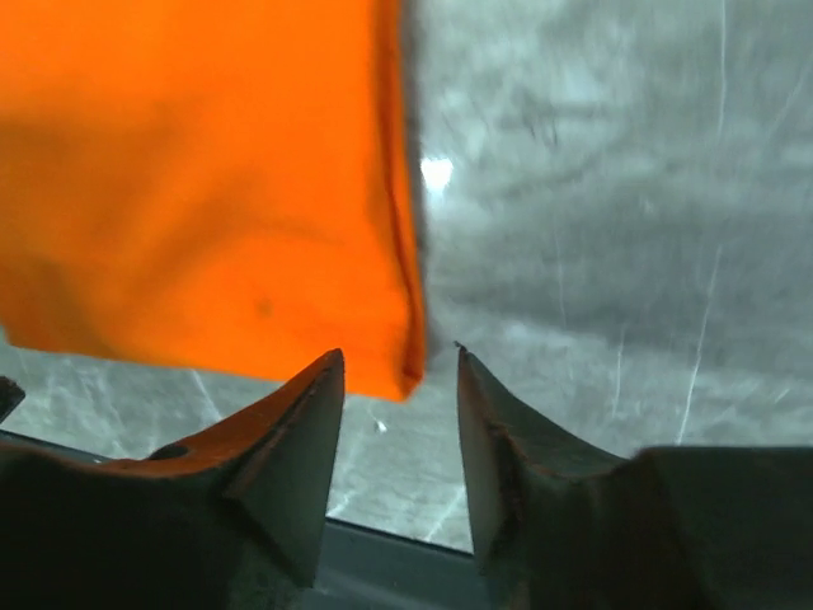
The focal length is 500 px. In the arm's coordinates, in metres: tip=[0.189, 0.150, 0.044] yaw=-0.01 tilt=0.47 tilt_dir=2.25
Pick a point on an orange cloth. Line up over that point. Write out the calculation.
Orange cloth: at (207, 215)
Going straight down, the gripper lands at: (432, 310)
Gap right in the picture ≈ -0.077 m
Gap up in the picture ≈ 0.031 m
Picture right, in the arm's axes = (cos(yaw), sin(yaw)) = (cos(-0.01), sin(-0.01)) = (1.000, -0.010)
Picture up, in the arm's axes = (-sin(yaw), cos(yaw)) = (0.010, 1.000)
Move = gap right × picture right + gap up × picture up = -0.077 × (1.000, -0.010) + 0.031 × (0.010, 1.000) = (-0.077, 0.032) m
New position = tip + move = (0.189, 0.150) + (-0.077, 0.032) = (0.112, 0.182) m
Length of the move = √((-0.077)² + 0.032²) = 0.083 m
Lined up already (within 0.02 m)? 0.083 ≥ 0.02, so no
